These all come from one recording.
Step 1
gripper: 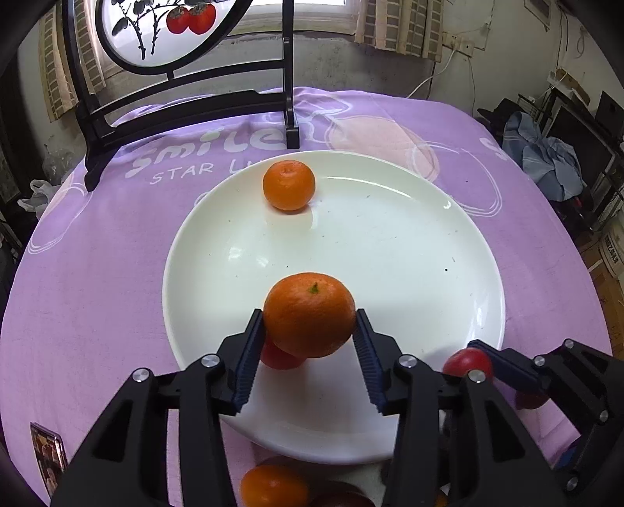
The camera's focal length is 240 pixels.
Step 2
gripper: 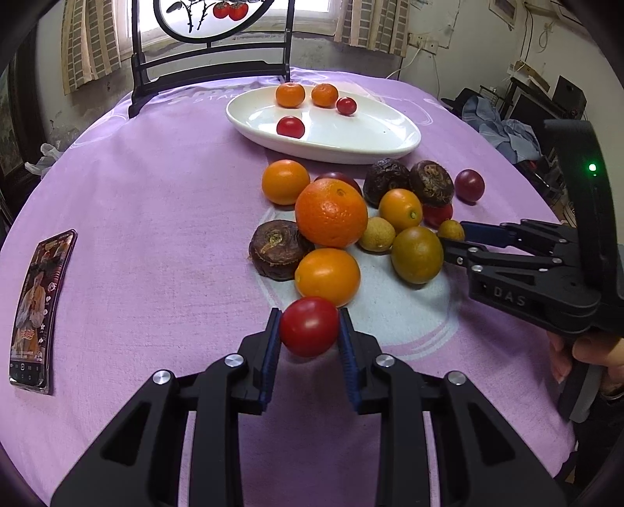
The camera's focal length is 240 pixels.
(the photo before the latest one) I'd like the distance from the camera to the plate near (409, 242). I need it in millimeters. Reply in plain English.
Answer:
201 mm from the camera.
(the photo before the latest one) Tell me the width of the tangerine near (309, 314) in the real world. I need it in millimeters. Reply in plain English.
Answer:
Close to 42 mm.
